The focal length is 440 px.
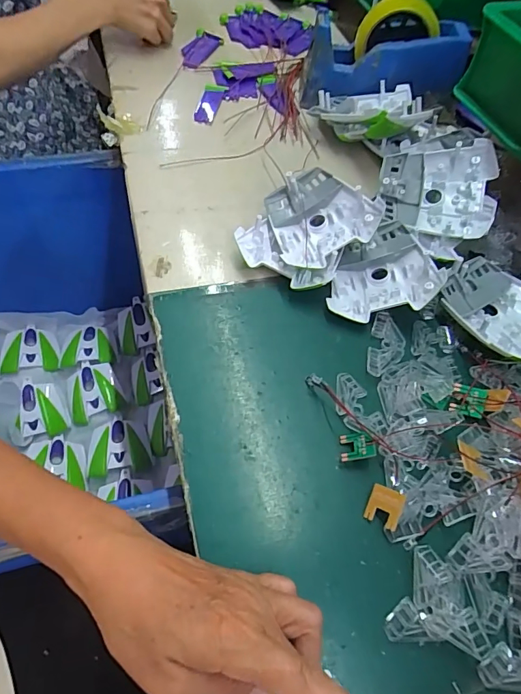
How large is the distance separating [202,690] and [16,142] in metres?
0.71

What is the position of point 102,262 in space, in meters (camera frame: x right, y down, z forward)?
(-0.263, -0.141, 0.736)

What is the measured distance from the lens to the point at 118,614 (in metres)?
0.23

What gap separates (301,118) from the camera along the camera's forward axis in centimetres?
59.1

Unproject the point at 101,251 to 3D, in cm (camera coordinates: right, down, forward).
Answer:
(-25.9, -15.5, 71.9)

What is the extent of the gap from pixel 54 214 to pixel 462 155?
541 mm

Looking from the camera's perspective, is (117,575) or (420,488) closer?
(117,575)

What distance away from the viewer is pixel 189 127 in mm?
556

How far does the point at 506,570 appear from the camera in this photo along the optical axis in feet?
0.99

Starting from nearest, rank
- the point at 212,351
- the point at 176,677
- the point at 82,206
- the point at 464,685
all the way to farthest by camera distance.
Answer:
the point at 176,677 → the point at 464,685 → the point at 212,351 → the point at 82,206

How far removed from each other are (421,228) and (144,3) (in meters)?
0.48

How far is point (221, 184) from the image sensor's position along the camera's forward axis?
0.51 m

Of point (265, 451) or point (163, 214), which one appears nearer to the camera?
point (265, 451)

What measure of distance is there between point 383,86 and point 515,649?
58.4 centimetres

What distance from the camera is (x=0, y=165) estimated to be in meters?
0.56

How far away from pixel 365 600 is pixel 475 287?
29.4 centimetres

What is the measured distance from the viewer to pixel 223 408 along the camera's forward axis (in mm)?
354

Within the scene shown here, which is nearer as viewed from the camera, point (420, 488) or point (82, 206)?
point (420, 488)

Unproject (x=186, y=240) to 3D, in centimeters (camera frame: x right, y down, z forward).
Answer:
(-7.4, -10.7, 44.5)

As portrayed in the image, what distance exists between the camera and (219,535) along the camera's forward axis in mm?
305

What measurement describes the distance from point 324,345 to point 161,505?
7.68 inches

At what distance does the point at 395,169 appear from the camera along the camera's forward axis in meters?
0.46

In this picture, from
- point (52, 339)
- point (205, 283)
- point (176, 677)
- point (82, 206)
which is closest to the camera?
point (176, 677)
